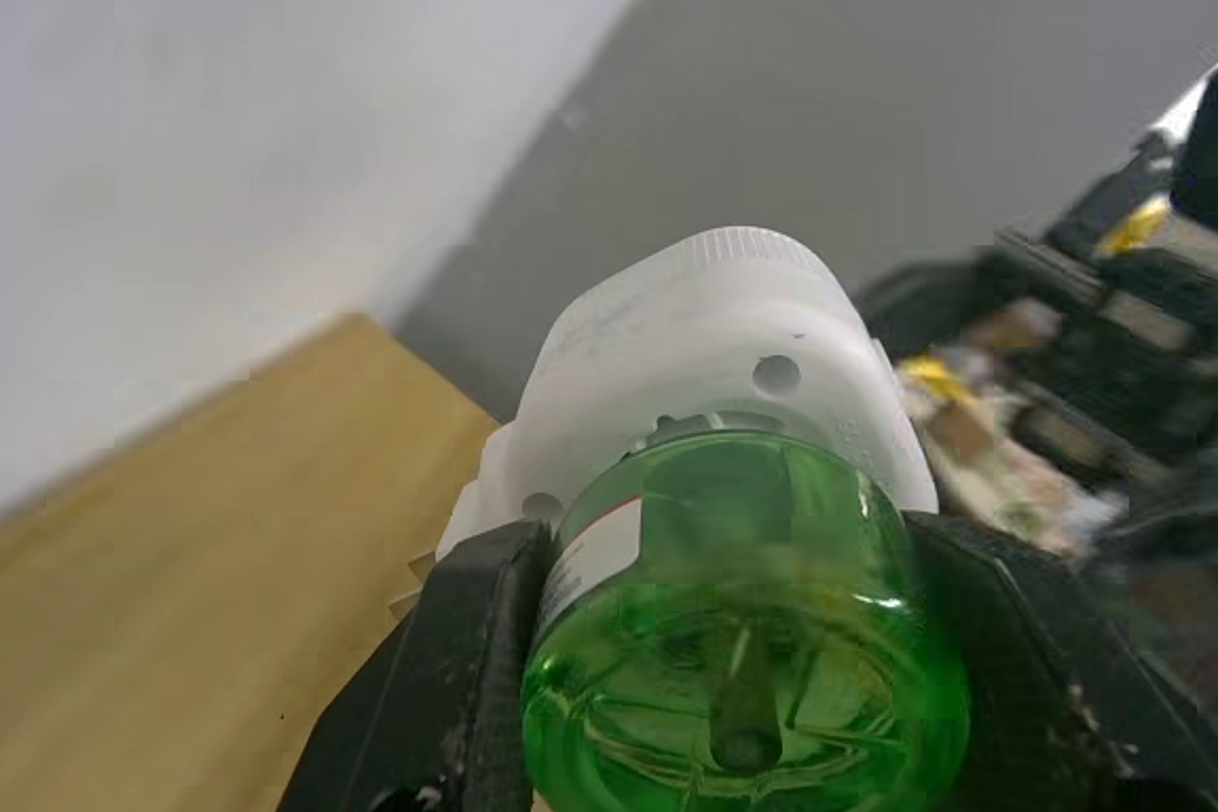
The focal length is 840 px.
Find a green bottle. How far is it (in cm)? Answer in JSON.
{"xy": [747, 684], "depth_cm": 7.8}
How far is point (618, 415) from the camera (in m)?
0.107
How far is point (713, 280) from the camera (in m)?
0.111
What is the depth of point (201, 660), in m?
0.297
